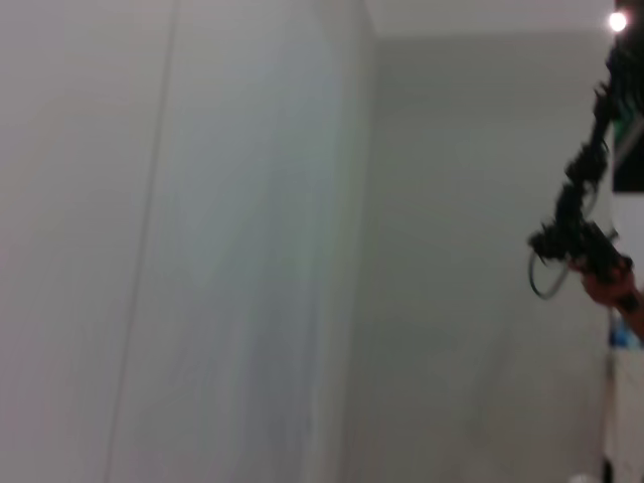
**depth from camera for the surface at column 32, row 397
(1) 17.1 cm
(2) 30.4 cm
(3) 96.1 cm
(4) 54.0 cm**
4

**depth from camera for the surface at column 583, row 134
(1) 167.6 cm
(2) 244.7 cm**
1

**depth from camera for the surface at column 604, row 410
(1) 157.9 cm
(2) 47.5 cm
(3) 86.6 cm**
1

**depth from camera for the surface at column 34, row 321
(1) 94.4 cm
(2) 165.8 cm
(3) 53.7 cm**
3

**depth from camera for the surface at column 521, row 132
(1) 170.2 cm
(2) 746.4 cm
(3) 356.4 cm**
1

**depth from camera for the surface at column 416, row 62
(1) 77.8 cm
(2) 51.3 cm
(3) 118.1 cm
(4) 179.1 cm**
4

